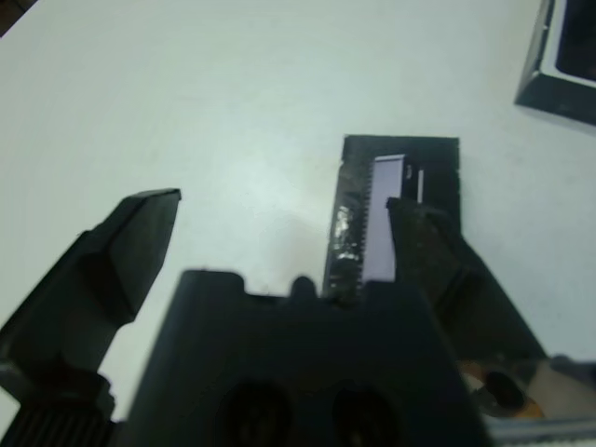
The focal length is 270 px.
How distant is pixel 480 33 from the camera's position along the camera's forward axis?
180 millimetres

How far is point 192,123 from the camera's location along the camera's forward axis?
0.22 m

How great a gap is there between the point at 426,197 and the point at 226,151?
0.443 ft

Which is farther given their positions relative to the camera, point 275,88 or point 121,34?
point 121,34

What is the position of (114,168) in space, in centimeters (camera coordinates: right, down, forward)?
(-13.6, -4.6, 22.2)

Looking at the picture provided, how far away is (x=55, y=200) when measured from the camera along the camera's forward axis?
0.23m

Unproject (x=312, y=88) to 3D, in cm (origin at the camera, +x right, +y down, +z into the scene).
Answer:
(2.2, -10.0, 20.0)

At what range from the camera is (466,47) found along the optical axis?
17.9 centimetres

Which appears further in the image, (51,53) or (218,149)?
(51,53)

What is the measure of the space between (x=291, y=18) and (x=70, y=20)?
0.30 metres

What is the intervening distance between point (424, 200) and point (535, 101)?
99 millimetres

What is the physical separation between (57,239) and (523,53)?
13.71 inches

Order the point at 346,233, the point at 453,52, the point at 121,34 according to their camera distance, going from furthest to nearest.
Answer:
1. the point at 121,34
2. the point at 453,52
3. the point at 346,233

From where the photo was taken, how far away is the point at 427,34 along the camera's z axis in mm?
190

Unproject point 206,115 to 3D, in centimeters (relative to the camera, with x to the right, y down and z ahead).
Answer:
(-6.0, -8.6, 21.7)

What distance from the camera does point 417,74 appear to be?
0.18 m

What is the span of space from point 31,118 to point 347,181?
0.33m

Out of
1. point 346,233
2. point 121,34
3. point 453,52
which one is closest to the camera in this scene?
point 346,233

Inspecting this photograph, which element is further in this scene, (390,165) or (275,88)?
(275,88)

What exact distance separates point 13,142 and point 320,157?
309 millimetres

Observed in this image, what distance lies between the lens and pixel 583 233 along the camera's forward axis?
12.7 centimetres

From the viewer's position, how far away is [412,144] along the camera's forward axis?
13.6 centimetres

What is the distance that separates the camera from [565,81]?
133 millimetres
